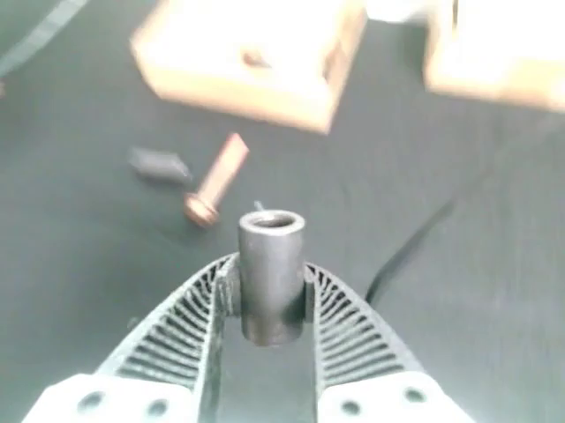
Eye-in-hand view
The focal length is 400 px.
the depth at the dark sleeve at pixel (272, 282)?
The dark sleeve at pixel (272, 282) has a depth from the camera of 0.109 metres.
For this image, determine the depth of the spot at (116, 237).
From the lens, the spot at (116, 237) is about 0.278 metres away.
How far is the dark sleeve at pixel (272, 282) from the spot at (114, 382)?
The estimated distance from the spot at (114, 382) to the dark sleeve at pixel (272, 282) is 0.046 metres.
